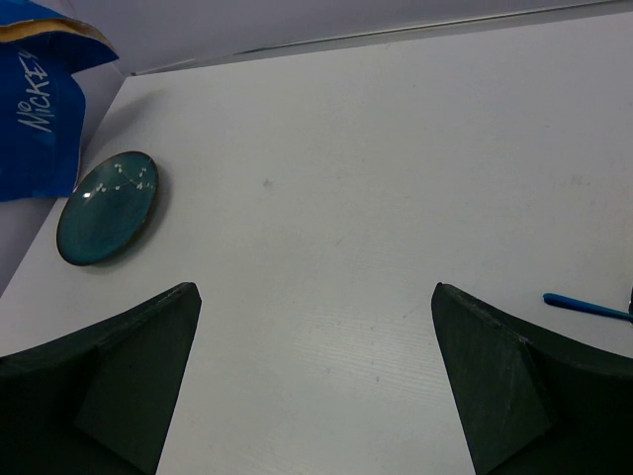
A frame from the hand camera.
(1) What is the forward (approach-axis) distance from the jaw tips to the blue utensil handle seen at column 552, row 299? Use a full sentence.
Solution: In the pointing direction, the distance still to close between the jaws and the blue utensil handle seen at column 552, row 299 is 10.6 centimeters.
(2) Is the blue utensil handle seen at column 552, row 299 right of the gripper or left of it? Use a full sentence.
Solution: To bring the tool in line with the blue utensil handle seen at column 552, row 299, nudge it right.
